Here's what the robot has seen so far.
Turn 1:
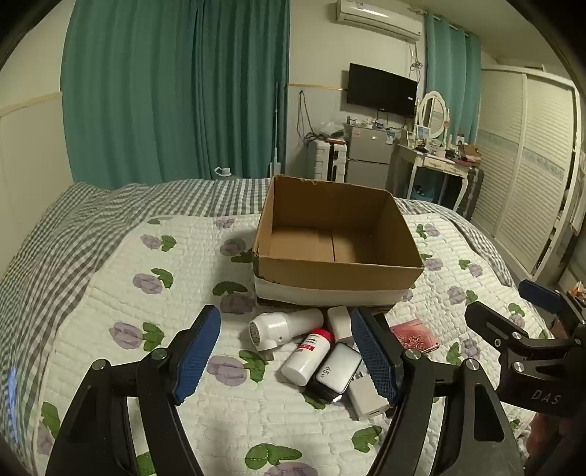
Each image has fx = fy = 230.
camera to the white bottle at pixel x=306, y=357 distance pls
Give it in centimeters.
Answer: 24.3 cm
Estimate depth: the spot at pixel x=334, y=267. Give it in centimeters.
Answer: 24.6 cm
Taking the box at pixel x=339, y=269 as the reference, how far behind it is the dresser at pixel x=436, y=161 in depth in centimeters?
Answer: 134.6 cm
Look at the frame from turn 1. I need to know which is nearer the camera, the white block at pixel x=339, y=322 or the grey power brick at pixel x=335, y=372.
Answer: the grey power brick
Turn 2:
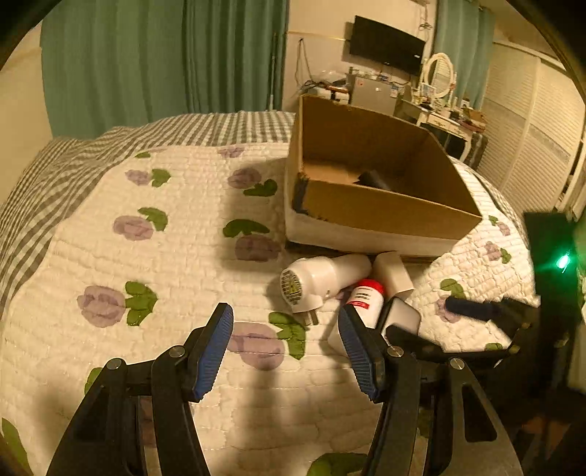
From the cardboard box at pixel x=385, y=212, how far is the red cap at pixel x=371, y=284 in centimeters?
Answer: 7.4 cm
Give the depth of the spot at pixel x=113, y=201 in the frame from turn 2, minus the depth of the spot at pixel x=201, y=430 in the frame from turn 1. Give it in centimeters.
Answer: 5.5 cm
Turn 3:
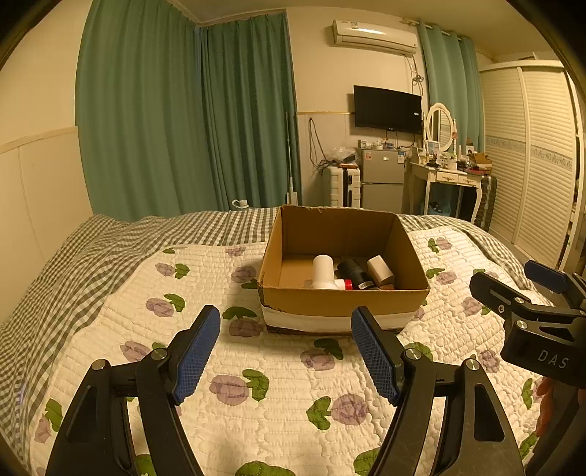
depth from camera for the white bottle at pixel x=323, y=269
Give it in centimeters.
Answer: 32.6 cm
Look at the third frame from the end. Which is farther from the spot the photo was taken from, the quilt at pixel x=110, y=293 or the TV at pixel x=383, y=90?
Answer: the TV
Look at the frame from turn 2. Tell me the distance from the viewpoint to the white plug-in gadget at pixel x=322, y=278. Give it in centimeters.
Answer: 18.7 cm
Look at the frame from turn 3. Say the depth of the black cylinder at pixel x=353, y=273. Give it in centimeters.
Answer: 38.2 cm
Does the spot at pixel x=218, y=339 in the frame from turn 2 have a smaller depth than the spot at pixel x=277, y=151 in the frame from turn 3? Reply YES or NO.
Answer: YES
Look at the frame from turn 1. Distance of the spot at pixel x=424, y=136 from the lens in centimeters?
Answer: 171.9 cm
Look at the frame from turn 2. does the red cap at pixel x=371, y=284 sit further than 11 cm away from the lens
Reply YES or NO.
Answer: YES
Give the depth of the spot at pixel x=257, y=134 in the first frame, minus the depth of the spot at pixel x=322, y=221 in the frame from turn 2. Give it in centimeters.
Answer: 184.1 cm
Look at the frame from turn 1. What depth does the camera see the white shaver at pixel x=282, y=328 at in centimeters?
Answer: 25.9 cm
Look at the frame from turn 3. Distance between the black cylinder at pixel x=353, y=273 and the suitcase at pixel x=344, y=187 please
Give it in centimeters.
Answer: 154.9 cm
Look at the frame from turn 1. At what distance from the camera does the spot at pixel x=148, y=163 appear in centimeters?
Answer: 122.7 cm
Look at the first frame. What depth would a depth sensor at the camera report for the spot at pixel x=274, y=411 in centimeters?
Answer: 19.6 cm
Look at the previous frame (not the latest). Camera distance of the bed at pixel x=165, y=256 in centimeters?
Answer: 19.9 cm
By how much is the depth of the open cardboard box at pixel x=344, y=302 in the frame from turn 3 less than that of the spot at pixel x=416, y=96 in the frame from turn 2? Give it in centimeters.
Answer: 116.6 cm
